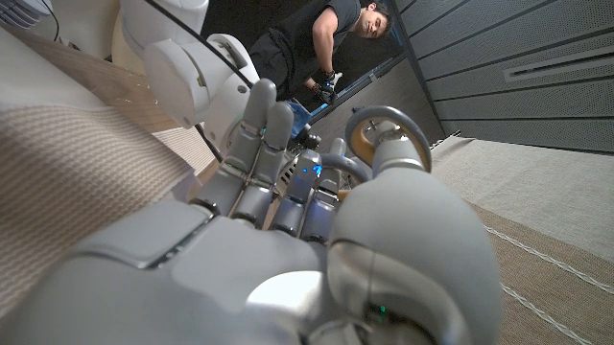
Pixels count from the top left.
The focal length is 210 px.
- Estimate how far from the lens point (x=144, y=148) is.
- 0.16 m
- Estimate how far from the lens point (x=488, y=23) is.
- 1.31 m
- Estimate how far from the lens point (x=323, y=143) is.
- 2.00 m
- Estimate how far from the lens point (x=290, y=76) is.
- 1.50 m
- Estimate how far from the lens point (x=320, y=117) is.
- 1.96 m
